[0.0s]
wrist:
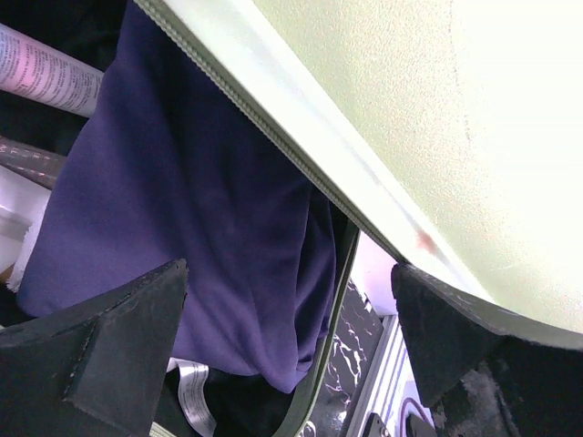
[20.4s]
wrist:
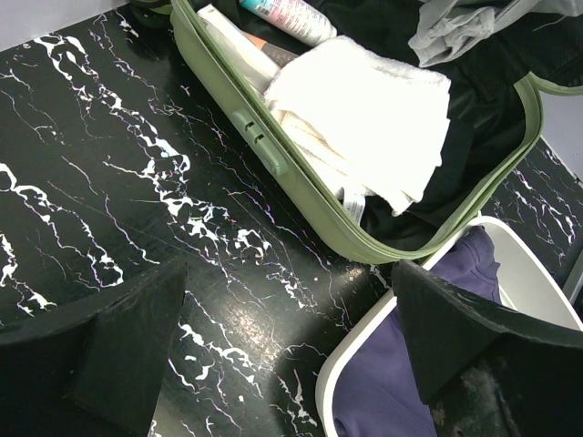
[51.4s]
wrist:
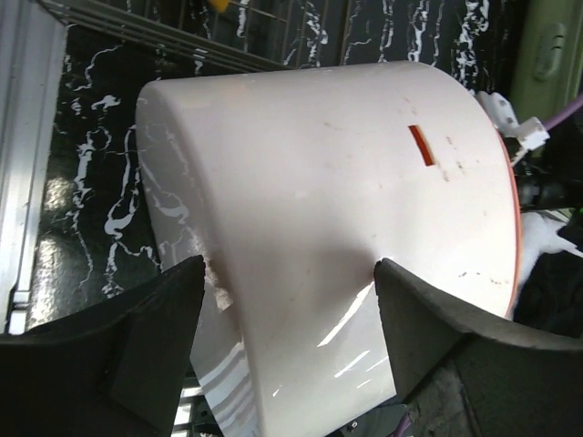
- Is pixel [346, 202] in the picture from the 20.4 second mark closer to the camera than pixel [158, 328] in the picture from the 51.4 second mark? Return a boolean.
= false
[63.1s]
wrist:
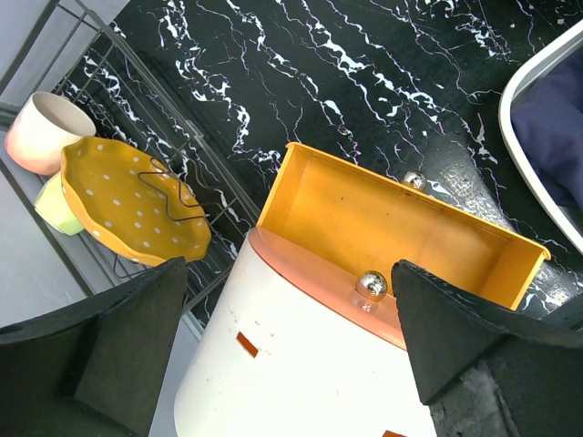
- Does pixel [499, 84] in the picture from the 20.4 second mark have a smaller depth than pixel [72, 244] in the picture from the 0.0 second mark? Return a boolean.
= false
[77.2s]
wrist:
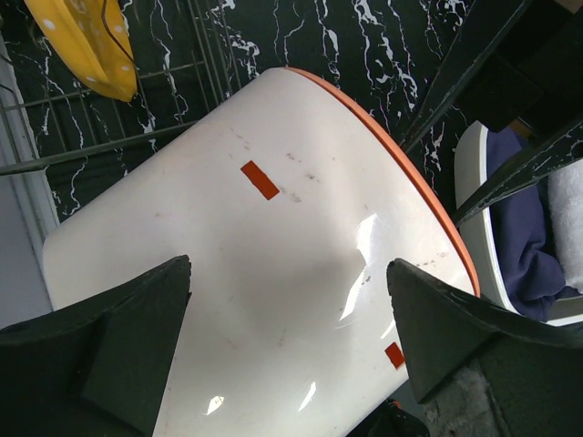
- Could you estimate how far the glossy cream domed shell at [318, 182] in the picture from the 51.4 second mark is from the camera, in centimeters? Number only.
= 14.2
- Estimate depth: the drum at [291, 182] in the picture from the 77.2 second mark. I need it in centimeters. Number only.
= 16.6
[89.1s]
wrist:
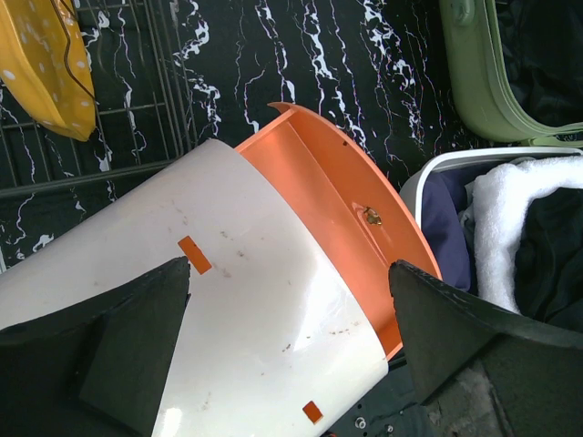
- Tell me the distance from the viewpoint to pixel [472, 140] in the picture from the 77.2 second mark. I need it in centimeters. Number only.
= 40.2
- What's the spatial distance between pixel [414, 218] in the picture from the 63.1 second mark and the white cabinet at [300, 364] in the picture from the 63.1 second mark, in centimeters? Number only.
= 19.3
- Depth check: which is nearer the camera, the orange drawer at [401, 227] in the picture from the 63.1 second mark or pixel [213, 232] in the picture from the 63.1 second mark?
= orange drawer at [401, 227] in the picture from the 63.1 second mark
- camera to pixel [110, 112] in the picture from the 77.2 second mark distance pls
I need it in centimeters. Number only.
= 37.1
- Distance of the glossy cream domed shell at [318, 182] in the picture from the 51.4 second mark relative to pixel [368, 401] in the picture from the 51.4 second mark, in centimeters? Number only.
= 10.9
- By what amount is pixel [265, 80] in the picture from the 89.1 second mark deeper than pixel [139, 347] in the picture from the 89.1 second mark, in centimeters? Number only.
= 34.9
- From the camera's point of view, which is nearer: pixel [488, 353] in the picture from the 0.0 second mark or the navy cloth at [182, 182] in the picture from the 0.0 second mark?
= pixel [488, 353] in the picture from the 0.0 second mark
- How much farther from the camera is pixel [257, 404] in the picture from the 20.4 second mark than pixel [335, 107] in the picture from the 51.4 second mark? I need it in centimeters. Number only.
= 21.1
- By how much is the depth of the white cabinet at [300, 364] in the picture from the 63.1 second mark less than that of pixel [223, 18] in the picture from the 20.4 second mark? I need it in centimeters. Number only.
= 17.7
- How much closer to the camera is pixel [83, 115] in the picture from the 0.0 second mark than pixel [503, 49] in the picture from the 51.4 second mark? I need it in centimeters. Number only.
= 27.2
